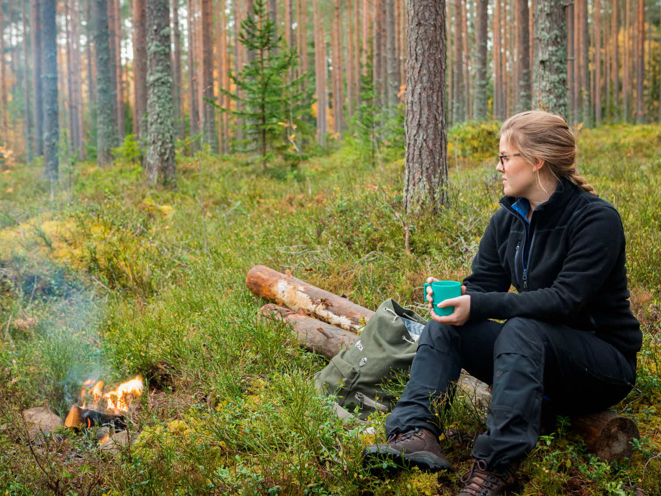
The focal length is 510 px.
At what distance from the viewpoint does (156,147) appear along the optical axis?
10721mm

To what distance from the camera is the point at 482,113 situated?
17.6 metres

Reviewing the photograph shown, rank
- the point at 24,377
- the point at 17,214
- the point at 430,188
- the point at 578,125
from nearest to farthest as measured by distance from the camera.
the point at 24,377, the point at 430,188, the point at 17,214, the point at 578,125

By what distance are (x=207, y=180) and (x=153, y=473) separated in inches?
365

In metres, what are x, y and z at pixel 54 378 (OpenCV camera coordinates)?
(-2.18, 1.03, 3.91)

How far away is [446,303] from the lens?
8.21 ft

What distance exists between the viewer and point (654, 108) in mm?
37191

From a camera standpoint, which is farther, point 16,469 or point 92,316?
point 92,316

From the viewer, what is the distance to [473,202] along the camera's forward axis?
6465 millimetres

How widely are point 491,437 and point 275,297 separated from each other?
2.76 meters

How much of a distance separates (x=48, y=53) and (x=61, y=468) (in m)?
16.9

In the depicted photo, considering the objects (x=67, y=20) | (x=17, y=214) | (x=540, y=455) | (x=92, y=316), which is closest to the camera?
(x=540, y=455)

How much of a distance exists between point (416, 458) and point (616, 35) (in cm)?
3754

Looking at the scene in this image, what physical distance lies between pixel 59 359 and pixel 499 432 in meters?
3.41

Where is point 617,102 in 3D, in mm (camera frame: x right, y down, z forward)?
(18874, -9632, 34458)

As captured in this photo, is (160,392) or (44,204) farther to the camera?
(44,204)

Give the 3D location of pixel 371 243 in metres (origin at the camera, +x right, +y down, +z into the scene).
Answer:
(0.46, -0.06, 5.80)

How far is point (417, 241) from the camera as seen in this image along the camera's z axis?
5647mm

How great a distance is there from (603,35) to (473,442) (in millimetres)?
50646

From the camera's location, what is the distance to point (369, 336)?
10.8 ft

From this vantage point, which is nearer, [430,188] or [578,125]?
[430,188]

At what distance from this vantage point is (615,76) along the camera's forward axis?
108 ft

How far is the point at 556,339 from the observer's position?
238 centimetres
